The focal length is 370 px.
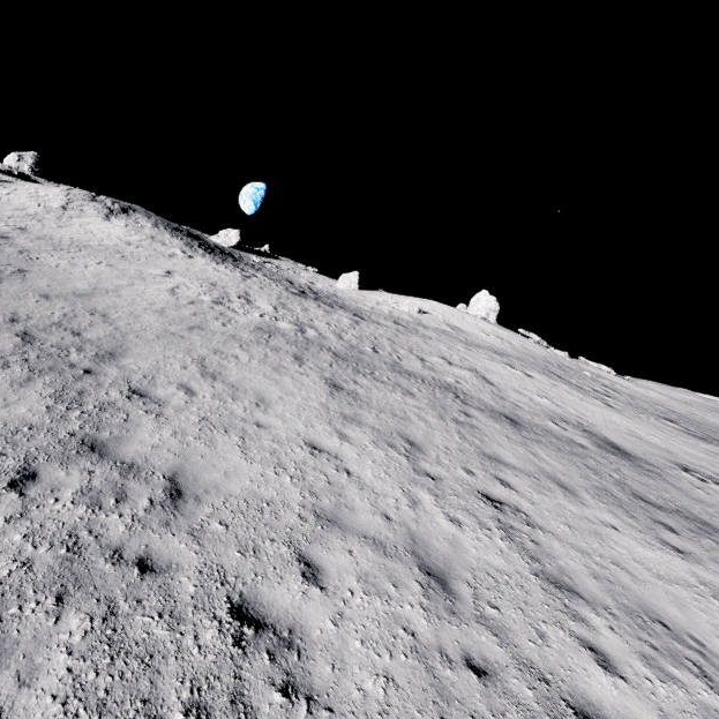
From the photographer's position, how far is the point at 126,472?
5.80 m

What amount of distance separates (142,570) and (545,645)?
530cm

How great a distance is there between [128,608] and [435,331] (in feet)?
91.0

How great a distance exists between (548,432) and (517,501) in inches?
244

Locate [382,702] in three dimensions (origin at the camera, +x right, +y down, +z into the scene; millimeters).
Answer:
(234, 3495, 3747)

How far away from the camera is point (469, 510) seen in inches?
298

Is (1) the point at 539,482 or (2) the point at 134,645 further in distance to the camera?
(1) the point at 539,482

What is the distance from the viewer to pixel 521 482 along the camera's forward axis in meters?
9.31

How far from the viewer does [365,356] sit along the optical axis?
16.8 m

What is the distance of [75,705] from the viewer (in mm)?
3015

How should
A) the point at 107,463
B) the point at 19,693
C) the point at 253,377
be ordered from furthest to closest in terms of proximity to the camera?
the point at 253,377
the point at 107,463
the point at 19,693

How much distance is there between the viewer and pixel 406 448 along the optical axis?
944 centimetres

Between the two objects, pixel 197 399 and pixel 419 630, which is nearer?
pixel 419 630

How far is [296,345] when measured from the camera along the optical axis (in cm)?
1535

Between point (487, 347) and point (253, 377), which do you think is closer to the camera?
point (253, 377)

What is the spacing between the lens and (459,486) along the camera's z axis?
8371 mm

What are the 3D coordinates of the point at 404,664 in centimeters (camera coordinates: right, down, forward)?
(51, 347, 419)

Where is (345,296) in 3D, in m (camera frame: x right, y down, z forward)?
(-1.47, -6.63, 38.74)

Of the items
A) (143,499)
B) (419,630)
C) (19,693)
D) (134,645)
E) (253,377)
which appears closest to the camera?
(19,693)

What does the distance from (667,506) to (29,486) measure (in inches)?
559

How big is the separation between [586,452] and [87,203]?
39719 mm

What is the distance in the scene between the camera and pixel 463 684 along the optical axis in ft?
13.7

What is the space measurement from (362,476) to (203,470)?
10.2 ft
